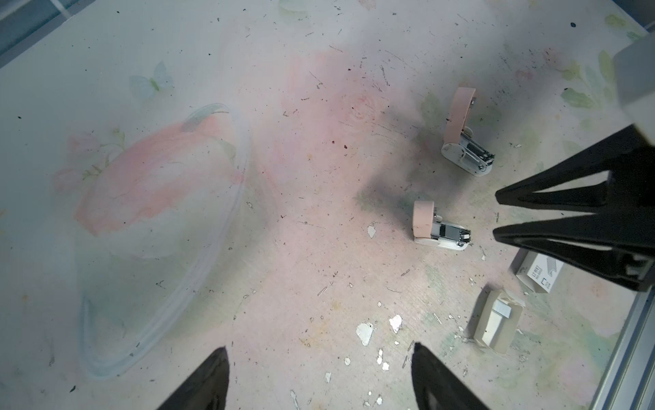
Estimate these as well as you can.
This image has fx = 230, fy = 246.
1. gripper to the open cream tray @ (496, 330): go left or go right?
right
2. Can you tell me the distance from the gripper's fingers to the staples @ (503, 310)? Answer in metres.
about 0.264 m
3. Give me the range from the camera to the open cream tray @ (496, 330). Answer in metres.
about 0.252 m
